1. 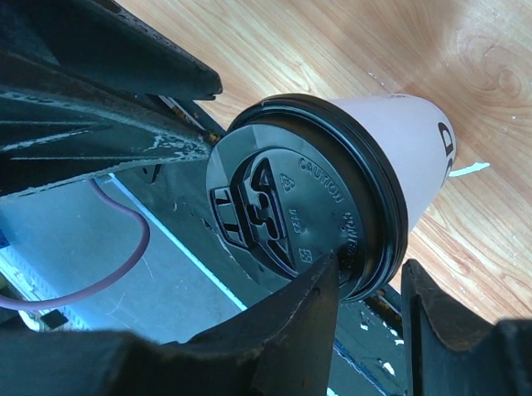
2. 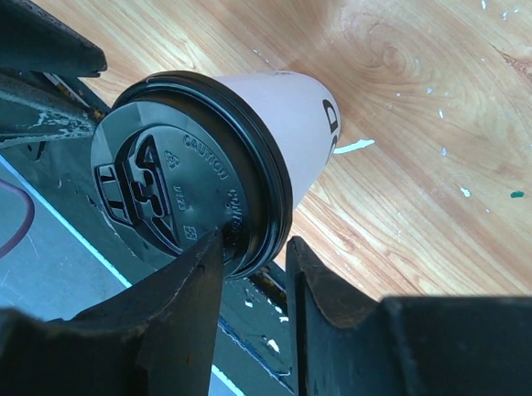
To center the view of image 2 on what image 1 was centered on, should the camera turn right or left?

left

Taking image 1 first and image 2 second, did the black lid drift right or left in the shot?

left

